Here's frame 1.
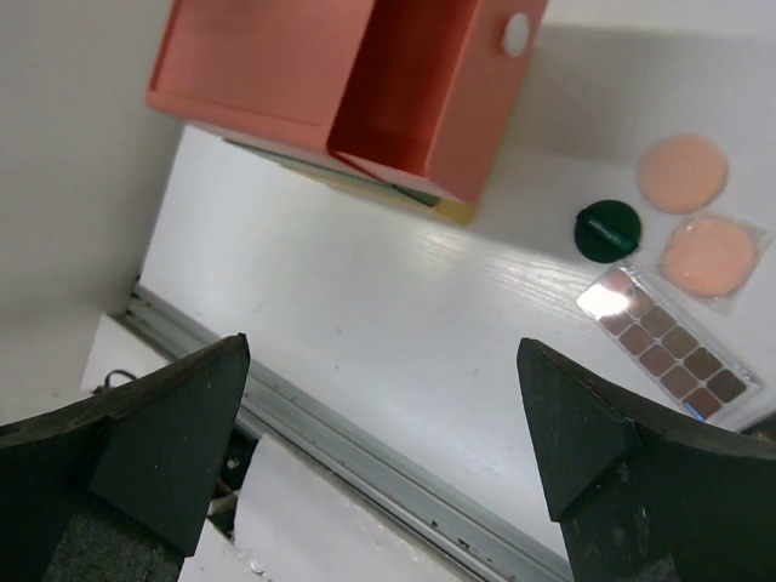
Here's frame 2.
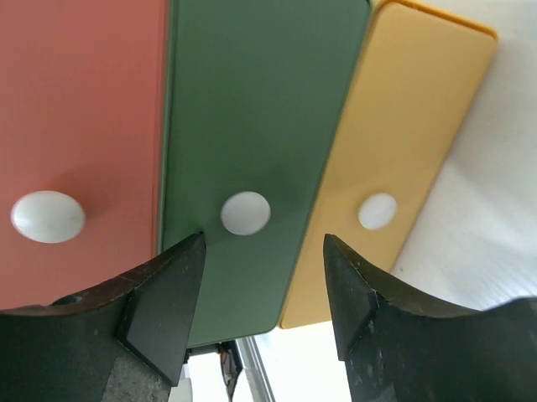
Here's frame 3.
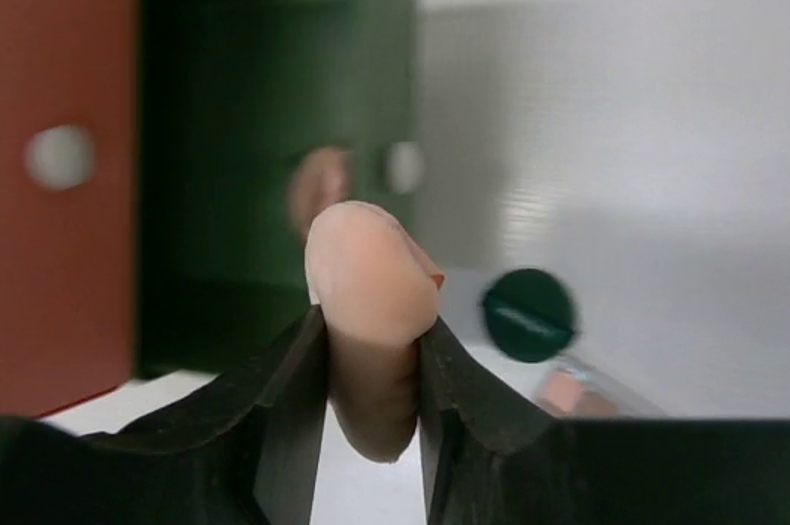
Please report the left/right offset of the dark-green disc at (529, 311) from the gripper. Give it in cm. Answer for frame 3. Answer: Maybe 7.9cm to the right.
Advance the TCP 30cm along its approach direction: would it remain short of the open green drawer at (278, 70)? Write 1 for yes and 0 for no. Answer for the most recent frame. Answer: 0
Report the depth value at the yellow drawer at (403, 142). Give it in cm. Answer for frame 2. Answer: Approximately 16.0cm.
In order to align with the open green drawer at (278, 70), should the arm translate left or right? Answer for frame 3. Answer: left
